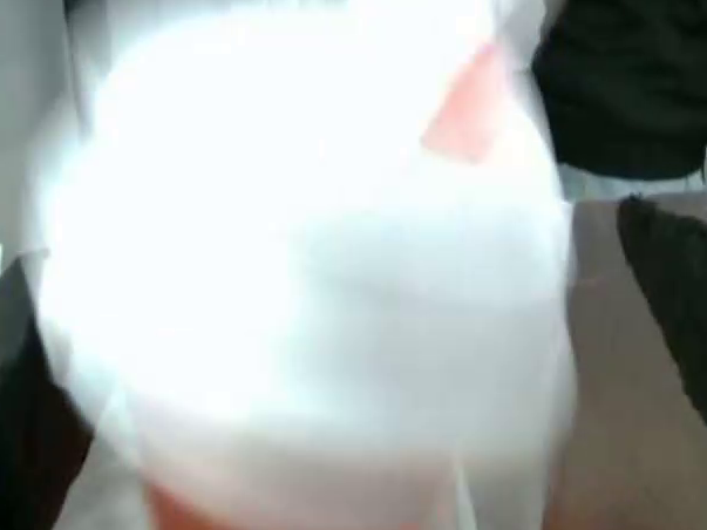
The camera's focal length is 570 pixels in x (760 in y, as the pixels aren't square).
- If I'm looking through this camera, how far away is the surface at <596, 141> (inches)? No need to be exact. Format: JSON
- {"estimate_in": 37}
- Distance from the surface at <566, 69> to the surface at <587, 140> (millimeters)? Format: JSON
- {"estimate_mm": 96}
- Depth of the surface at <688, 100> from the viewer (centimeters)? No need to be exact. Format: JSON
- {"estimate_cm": 92}
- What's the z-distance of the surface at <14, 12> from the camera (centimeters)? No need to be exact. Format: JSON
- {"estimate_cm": 72}
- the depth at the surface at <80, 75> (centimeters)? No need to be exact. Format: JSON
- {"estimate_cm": 73}
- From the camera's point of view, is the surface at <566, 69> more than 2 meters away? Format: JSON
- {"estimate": false}
